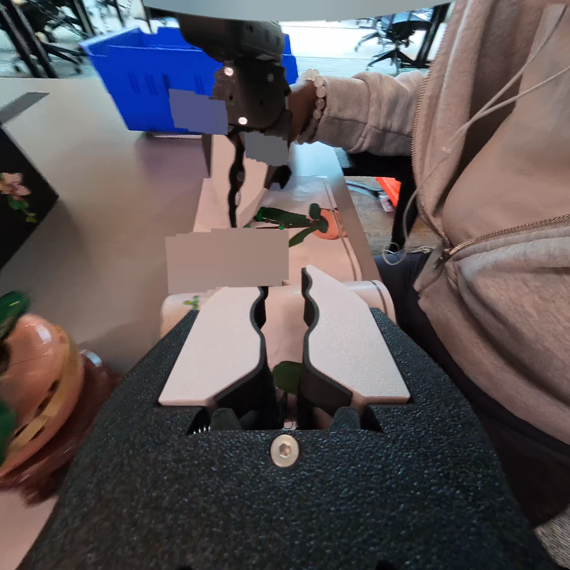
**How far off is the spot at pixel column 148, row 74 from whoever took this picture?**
Around 33.0 cm.

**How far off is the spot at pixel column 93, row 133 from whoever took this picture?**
Around 40.7 cm.

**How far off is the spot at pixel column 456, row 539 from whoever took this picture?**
Around 3.9 cm.

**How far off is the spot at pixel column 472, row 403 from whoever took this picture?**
Around 27.4 cm.

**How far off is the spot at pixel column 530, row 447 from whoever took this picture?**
Around 25.4 cm.

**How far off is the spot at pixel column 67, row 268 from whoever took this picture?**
Around 23.7 cm.

